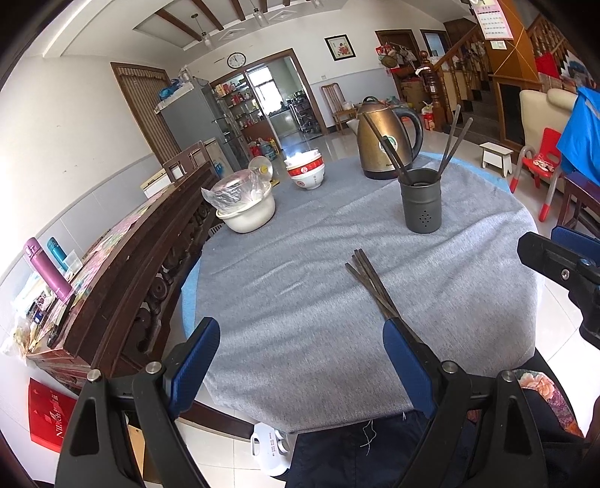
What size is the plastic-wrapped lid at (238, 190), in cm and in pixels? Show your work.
Actual size ≈ 15.5 cm
Endpoints: (211, 204), (262, 179)
Size in pixels = √((262 - 211)² + (204 - 179)²) = 57 px
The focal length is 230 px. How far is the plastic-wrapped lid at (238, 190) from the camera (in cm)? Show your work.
Distance = focal length × actual size / size in pixels = 230 × 15.5 / 57 = 62.5 cm
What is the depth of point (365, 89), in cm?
361.7
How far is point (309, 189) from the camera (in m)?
0.717
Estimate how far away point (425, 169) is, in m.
0.361
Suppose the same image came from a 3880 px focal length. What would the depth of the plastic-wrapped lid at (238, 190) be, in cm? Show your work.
Distance = focal length × actual size / size in pixels = 3880 × 15.5 / 57 = 1055.1 cm
